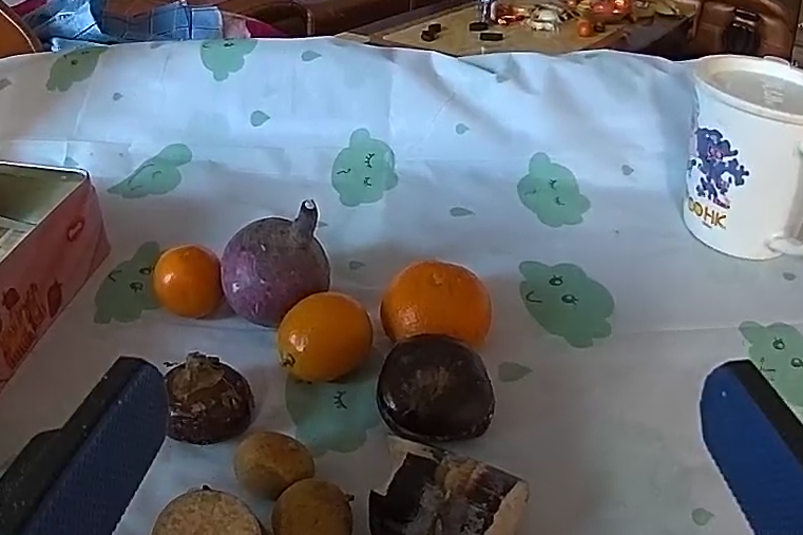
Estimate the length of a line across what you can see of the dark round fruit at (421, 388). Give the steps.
True size ≈ 4.3 cm
Edge pixels: (377, 388), (492, 388)
Apparent size = 492 − 377 = 115 px
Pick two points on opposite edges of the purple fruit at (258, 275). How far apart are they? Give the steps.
True size ≈ 4.8 cm
Edge pixels: (223, 289), (322, 251)
Apparent size = √((322 − 223)² + (289 − 251)²) = 106 px
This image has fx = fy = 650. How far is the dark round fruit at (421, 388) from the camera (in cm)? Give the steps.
Depth = focal length × true size / apparent size = 650 × 4.3 / 115 = 24.3 cm
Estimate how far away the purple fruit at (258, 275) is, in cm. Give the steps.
Depth = focal length × true size / apparent size = 650 × 4.8 / 106 = 29.4 cm
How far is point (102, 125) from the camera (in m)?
0.44
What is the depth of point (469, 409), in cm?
22.6
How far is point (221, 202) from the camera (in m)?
0.39
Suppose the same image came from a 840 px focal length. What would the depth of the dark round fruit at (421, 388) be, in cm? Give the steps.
Depth = focal length × true size / apparent size = 840 × 4.3 / 115 = 31.4 cm
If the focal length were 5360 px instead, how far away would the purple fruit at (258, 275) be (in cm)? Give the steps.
Depth = focal length × true size / apparent size = 5360 × 4.8 / 106 = 242.7 cm
